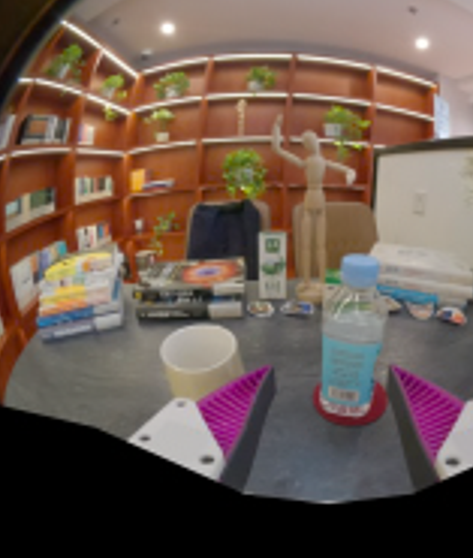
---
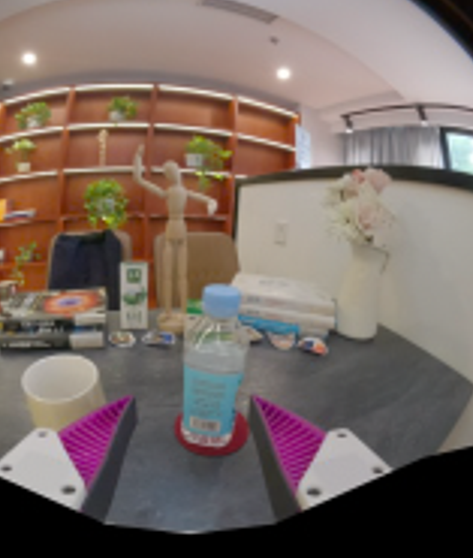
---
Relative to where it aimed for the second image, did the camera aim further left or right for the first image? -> Left.
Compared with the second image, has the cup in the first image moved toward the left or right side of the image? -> Right.
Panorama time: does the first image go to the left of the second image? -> Yes.
